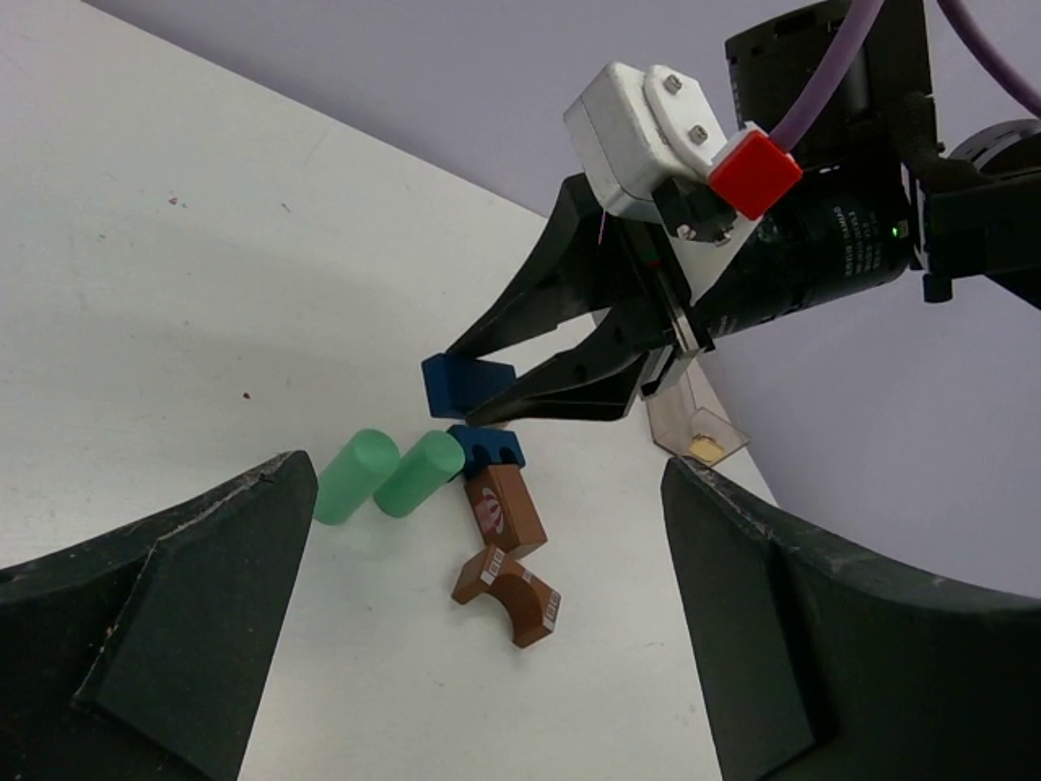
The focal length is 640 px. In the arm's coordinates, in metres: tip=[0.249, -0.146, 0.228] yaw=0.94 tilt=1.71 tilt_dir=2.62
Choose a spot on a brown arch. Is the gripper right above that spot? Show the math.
Brown arch: pixel (508, 593)
Spot straight below the gripper: (174, 746)
Offset right in the picture ≈ 0.157 m
Offset up in the picture ≈ 0.124 m
Picture right, in the arm's axes = (cos(yaw), sin(yaw)) = (cos(0.94), sin(0.94)) = (0.590, 0.808)
Picture up, in the arm's axes = (-sin(yaw), cos(yaw)) = (-0.808, 0.590)
Move = offset right × picture right + offset up × picture up = 0.157 × (0.590, 0.808) + 0.124 × (-0.808, 0.590) = (-0.008, 0.200) m
New position = tip + move = (0.249, -0.146) + (-0.008, 0.200) = (0.241, 0.054) m
Distance to move = √((-0.008)² + 0.200²) = 0.200 m
Lined up (within 0.02 m)? 0.200 ≥ 0.02, so no
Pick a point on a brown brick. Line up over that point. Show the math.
Brown brick: pixel (501, 508)
Spot straight below the gripper: (174, 746)
Offset right in the picture ≈ 0.138 m
Offset up in the picture ≈ 0.172 m
Picture right, in the arm's axes = (cos(yaw), sin(yaw)) = (cos(0.94), sin(0.94)) = (0.590, 0.808)
Picture up, in the arm's axes = (-sin(yaw), cos(yaw)) = (-0.808, 0.590)
Move = offset right × picture right + offset up × picture up = 0.138 × (0.590, 0.808) + 0.172 × (-0.808, 0.590) = (-0.058, 0.213) m
New position = tip + move = (0.249, -0.146) + (-0.058, 0.213) = (0.191, 0.067) m
Distance to move = √((-0.058)² + 0.213²) = 0.221 m
Lined up before the move (within 0.02 m)? 0.221 ≥ 0.02, so no
